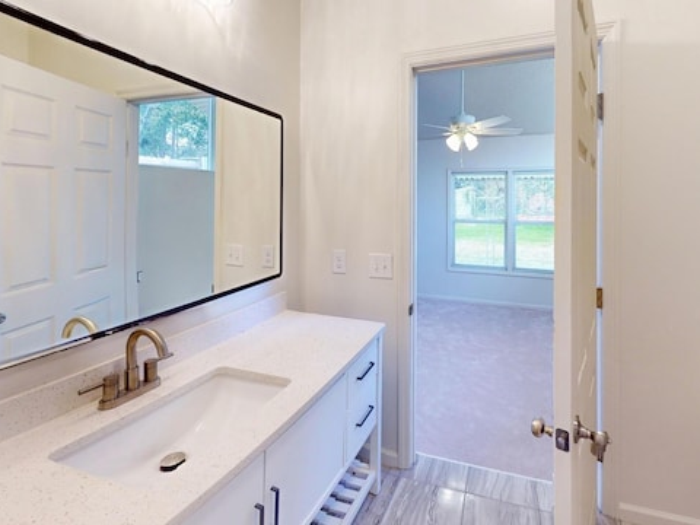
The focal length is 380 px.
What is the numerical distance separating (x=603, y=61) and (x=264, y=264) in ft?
5.65

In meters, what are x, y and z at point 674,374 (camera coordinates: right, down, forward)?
(1.35, 0.46, 1.45)

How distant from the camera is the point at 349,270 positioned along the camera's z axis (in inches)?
82.5

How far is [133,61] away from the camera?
4.14ft

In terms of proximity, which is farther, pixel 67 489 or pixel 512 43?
pixel 512 43

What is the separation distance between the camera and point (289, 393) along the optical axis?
117 centimetres

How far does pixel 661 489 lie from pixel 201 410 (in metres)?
1.87

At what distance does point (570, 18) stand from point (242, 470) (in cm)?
121

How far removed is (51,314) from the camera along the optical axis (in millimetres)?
1069

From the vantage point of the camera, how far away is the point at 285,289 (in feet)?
6.84

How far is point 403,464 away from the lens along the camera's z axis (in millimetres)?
2012

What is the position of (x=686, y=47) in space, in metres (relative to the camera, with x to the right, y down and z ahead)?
(1.32, -0.84, 1.37)

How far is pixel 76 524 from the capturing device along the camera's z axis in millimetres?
717

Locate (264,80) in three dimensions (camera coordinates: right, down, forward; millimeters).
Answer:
(-388, -853, 1868)

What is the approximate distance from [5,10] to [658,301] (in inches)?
88.1

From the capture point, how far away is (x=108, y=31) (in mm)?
1212

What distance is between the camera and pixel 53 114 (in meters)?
1.06

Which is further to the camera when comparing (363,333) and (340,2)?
(340,2)

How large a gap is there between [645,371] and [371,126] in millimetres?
1691

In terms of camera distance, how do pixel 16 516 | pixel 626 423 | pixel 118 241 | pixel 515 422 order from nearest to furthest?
pixel 16 516 < pixel 118 241 < pixel 626 423 < pixel 515 422

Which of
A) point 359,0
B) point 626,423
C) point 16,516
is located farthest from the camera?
point 359,0

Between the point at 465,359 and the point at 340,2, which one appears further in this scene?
the point at 465,359

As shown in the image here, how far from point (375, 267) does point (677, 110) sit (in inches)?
57.7
